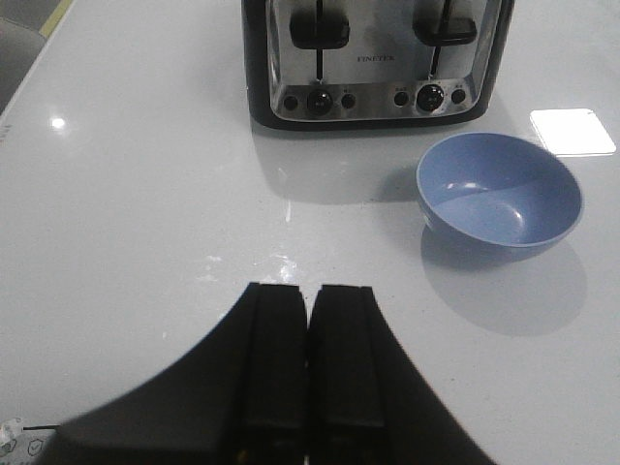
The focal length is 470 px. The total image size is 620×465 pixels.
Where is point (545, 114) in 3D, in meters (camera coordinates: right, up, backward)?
(0.269, 0.110, -0.547)

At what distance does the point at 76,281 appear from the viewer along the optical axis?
40.6 cm

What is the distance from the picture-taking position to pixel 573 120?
0.54m

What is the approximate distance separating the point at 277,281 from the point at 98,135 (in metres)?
0.29

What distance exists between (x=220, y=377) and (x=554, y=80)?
0.63m

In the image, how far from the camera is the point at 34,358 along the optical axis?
36.0cm

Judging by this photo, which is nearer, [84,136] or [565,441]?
[565,441]

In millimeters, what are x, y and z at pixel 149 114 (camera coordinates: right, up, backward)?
(-189, 113, -559)

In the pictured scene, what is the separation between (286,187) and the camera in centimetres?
47.7

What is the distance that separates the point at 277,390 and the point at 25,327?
1.233 feet

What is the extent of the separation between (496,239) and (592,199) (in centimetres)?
11.8

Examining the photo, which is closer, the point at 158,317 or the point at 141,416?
the point at 141,416

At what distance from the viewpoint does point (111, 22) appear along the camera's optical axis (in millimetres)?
703

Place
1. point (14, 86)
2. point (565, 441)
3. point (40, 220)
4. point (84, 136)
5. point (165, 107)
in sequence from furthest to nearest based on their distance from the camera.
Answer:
point (14, 86) → point (165, 107) → point (84, 136) → point (40, 220) → point (565, 441)

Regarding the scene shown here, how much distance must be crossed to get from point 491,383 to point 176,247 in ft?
0.92

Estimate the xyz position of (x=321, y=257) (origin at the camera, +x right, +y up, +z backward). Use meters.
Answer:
(0.009, -0.041, -0.419)

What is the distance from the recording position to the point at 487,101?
1.680ft

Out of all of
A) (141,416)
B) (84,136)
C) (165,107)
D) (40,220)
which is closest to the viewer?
(141,416)

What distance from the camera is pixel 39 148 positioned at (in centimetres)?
52.1

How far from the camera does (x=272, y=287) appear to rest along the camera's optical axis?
11.3 centimetres

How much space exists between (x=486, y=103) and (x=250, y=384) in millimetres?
498

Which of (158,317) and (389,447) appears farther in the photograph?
(158,317)

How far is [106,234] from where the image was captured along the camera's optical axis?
1.442 feet
